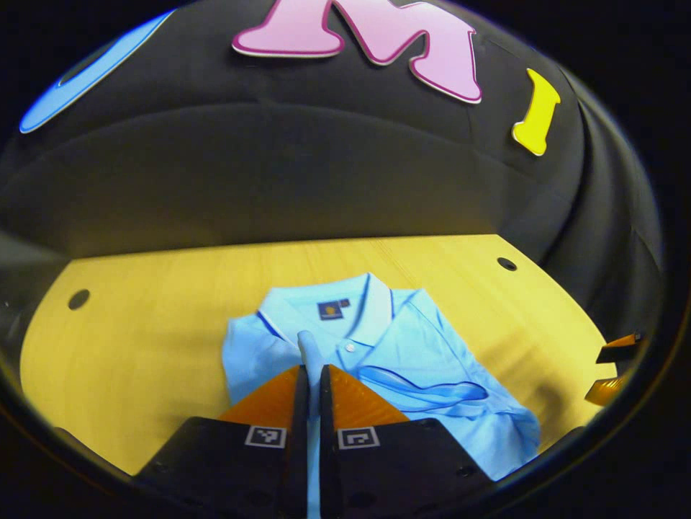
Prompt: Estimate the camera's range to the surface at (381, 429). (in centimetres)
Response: 6.3 cm

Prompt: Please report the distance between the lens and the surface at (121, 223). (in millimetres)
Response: 221 mm

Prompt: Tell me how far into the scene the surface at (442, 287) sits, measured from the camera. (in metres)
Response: 0.312 m

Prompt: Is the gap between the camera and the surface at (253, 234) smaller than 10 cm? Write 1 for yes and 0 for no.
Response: 0

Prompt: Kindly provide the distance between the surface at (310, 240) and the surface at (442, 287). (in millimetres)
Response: 223 mm

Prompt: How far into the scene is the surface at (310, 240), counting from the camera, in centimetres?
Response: 37.5 cm

